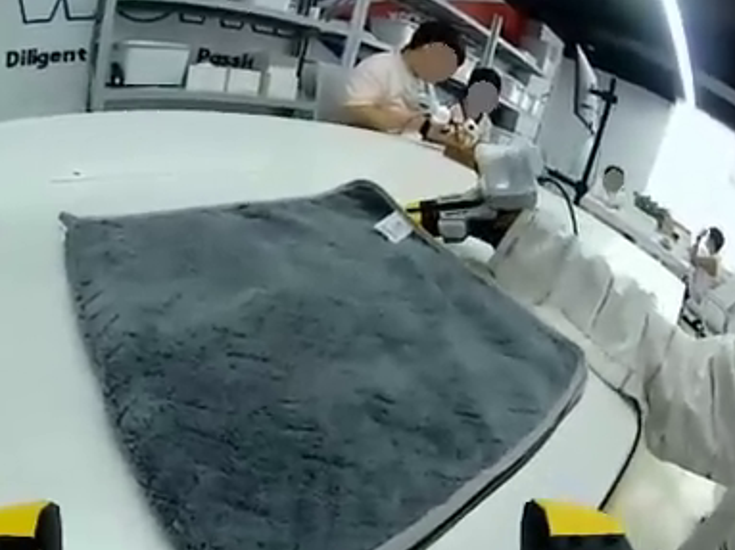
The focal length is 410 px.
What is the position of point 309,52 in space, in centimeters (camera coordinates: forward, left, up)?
(287.9, 37.1, 178.7)

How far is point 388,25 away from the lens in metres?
2.71

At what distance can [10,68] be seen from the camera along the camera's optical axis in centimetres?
148.6

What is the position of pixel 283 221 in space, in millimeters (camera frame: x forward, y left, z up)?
(396, 82, 54)

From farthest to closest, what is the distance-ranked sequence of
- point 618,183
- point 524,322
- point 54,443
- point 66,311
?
point 618,183
point 524,322
point 66,311
point 54,443

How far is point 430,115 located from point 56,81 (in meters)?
2.19

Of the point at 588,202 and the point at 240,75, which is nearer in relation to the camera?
the point at 240,75

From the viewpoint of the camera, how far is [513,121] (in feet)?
15.66

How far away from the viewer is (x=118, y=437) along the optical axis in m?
0.15

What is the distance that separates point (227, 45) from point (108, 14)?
1145mm

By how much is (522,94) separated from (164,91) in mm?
3859

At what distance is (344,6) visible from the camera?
8.335 ft

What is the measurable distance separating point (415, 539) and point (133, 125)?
881 millimetres

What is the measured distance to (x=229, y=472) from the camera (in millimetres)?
146

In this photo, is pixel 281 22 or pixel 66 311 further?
pixel 281 22

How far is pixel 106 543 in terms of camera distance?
10.7 cm

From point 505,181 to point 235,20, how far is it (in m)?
2.80

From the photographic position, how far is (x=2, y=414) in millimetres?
130

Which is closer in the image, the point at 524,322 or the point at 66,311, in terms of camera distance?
the point at 66,311

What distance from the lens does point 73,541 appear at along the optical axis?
101 millimetres

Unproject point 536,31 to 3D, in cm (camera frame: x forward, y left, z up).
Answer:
(420.3, -229.3, 312.8)

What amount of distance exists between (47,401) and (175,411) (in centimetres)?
7.3

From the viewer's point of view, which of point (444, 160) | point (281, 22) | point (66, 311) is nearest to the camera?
point (66, 311)
